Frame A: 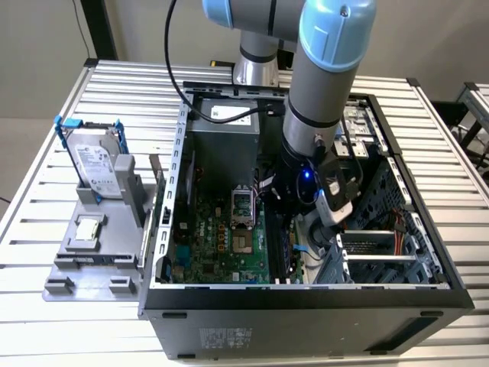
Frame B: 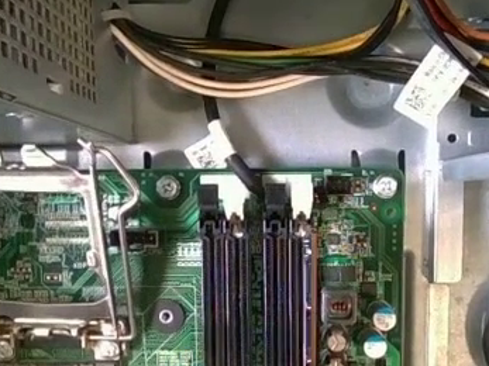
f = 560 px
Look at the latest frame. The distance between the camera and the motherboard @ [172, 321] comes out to 19 centimetres.
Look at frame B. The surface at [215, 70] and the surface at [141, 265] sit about 7 centimetres from each other.
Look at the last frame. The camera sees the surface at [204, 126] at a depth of 20 centimetres.
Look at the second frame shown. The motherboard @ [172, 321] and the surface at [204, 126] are 7 centimetres apart.
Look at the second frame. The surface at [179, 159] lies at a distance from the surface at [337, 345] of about 8 centimetres.
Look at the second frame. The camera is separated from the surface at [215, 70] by 18 centimetres.
